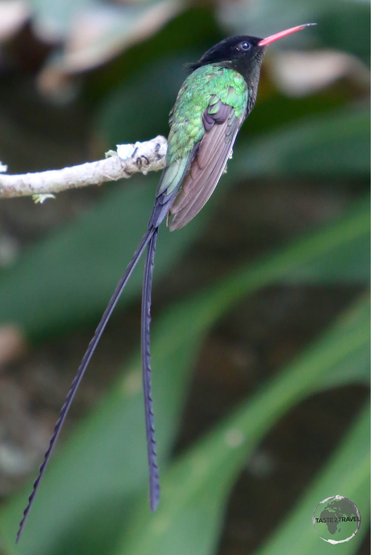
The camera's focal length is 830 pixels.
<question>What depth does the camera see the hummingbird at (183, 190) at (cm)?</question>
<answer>27.1 cm</answer>
